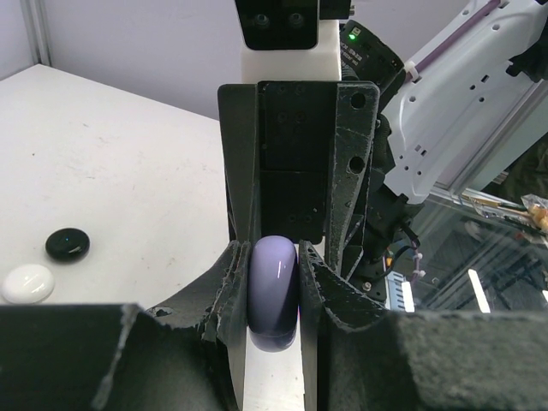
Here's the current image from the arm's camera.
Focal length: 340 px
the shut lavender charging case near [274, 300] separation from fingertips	0.030 m.
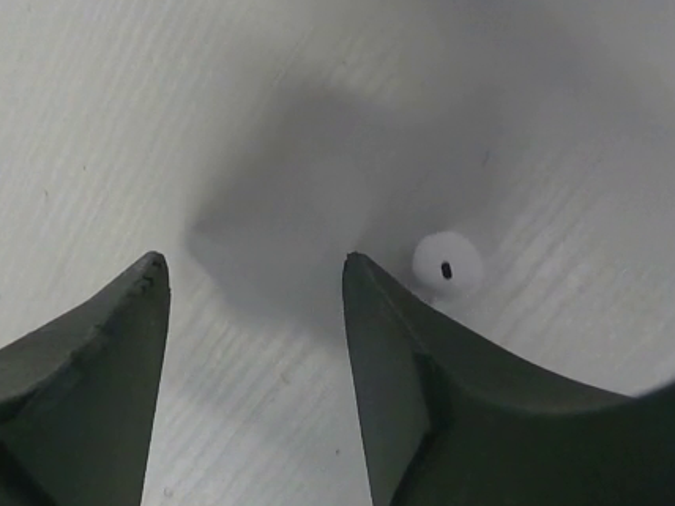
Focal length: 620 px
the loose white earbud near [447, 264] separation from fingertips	0.046 m.
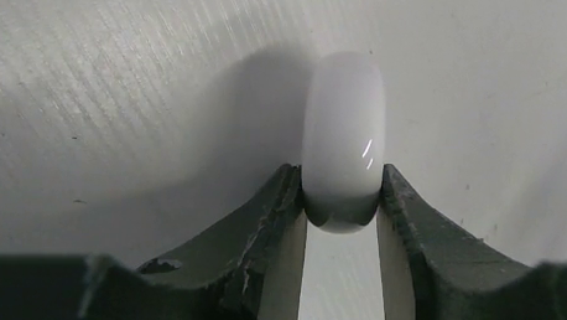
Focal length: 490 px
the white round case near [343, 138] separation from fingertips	0.039 m.
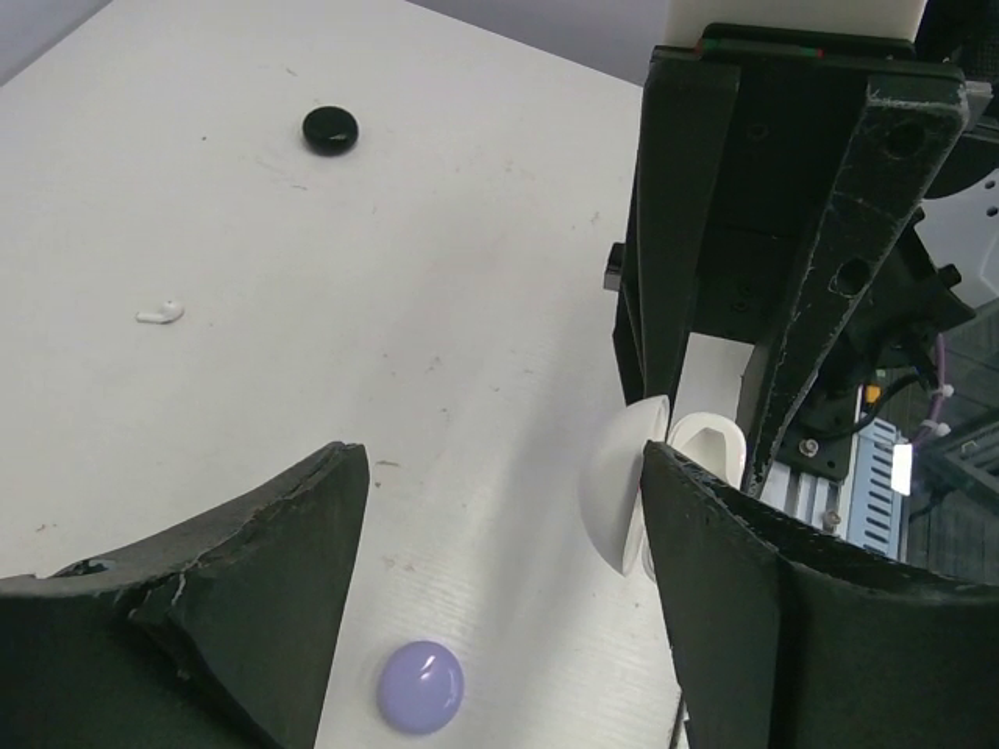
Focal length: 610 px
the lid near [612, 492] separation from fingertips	0.029 m.
